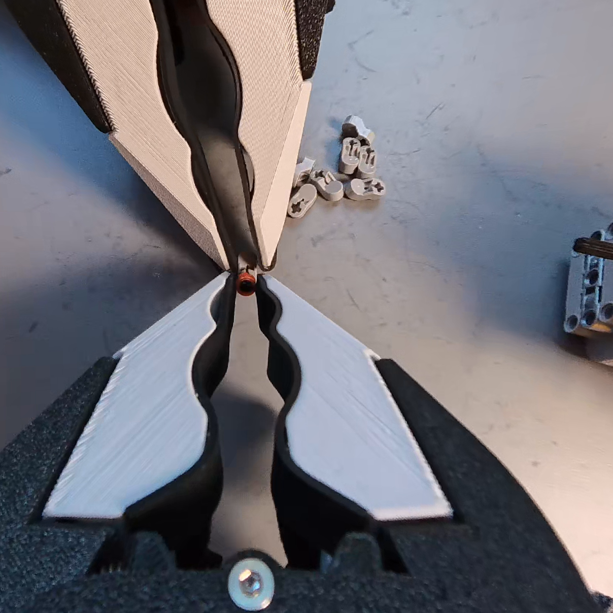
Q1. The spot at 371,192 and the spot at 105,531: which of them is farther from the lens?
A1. spot at 371,192

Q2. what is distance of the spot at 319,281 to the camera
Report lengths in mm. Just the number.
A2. 170

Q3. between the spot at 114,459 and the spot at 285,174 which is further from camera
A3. spot at 285,174

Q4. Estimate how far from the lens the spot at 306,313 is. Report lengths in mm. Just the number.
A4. 114

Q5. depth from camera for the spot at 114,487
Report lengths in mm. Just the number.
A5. 62

